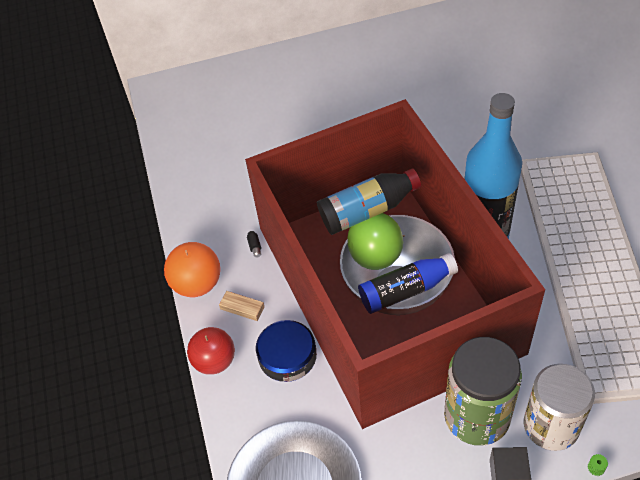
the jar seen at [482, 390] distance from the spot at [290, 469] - 28.5 centimetres
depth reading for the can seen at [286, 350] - 118.2 centimetres
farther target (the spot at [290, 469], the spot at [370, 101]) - The spot at [370, 101]
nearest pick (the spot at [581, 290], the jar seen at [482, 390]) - The jar seen at [482, 390]
